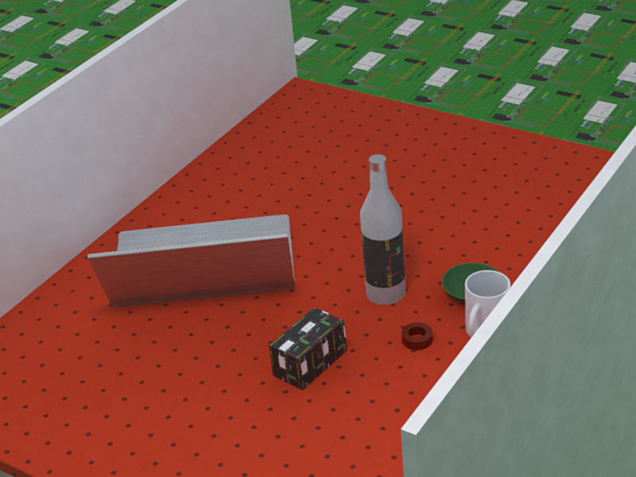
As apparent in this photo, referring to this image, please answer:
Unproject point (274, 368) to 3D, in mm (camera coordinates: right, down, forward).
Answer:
(-76, 229, 2214)

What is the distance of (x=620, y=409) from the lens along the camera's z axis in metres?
2.28

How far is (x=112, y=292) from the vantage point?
2.37 m

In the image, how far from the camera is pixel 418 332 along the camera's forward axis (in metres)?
2.29

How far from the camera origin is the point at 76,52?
5013mm

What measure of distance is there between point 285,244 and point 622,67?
2.66m

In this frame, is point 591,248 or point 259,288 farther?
point 259,288

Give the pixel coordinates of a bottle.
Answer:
(382, 238)

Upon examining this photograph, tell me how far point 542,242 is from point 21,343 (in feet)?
3.38

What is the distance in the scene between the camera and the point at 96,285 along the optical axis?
2492 millimetres

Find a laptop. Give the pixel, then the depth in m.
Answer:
(197, 261), 2.283 m

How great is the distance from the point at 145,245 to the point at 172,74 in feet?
1.28

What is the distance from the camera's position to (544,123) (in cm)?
428.6

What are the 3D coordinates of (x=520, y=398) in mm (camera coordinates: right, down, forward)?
(284, 225, 1761)

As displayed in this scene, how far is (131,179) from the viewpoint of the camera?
2.67 meters

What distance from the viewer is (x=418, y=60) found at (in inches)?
186.22

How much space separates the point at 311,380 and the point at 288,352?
0.07 m

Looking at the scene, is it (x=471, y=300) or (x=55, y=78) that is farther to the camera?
(x=55, y=78)

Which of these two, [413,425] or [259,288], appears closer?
[413,425]
